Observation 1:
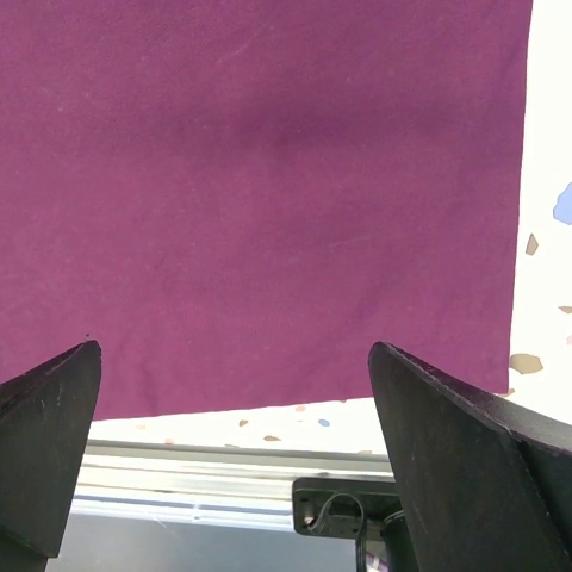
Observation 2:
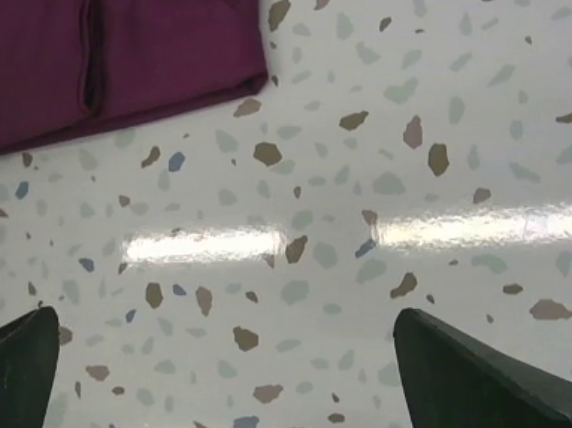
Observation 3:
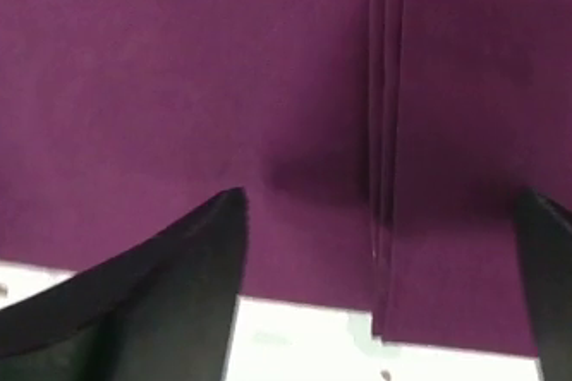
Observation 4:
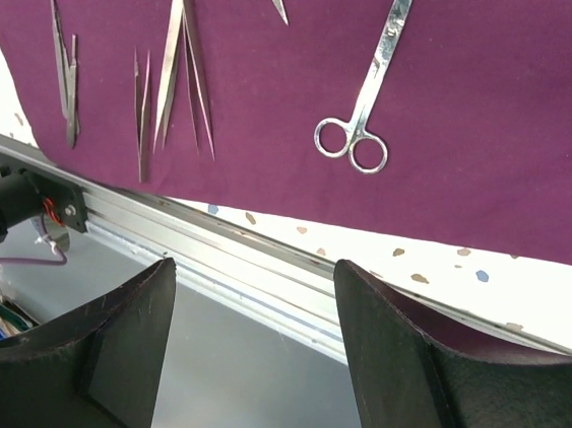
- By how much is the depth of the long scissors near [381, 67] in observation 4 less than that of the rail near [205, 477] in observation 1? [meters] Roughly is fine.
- 0.14 m
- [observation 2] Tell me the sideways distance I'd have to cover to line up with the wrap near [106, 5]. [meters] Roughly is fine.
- left by 0.09 m
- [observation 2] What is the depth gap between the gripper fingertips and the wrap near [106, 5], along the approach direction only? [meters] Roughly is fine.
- 0.35 m
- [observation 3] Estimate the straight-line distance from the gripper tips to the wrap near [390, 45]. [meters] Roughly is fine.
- 0.04 m
